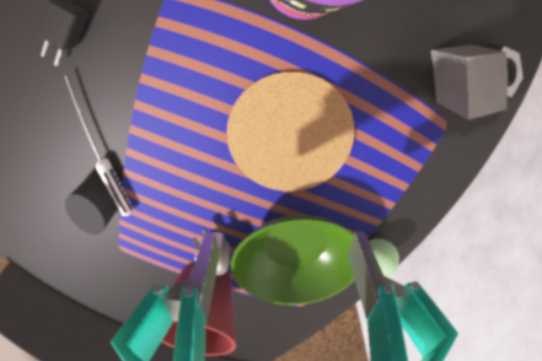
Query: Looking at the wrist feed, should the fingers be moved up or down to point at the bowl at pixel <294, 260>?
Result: down
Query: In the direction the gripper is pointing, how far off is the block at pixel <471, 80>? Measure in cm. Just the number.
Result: 3.0
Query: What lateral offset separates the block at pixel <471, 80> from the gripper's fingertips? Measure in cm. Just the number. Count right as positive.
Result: 11.7
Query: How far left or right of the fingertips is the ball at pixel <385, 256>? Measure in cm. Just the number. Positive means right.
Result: 9.5
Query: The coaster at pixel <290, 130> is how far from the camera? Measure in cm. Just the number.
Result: 18.2
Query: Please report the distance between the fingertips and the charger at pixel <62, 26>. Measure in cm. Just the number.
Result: 21.8
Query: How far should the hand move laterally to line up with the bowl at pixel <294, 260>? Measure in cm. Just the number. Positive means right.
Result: 1.7
